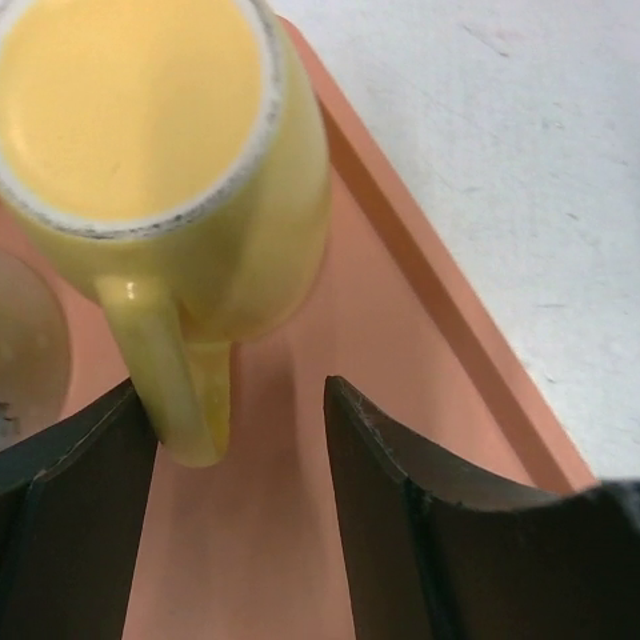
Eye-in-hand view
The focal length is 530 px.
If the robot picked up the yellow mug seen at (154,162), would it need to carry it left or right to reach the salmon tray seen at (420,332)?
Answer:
Right
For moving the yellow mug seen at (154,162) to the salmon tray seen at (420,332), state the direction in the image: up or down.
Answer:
Down
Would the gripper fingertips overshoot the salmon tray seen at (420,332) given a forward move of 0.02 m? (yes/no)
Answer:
No
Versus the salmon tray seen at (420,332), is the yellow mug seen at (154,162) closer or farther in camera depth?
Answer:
Closer
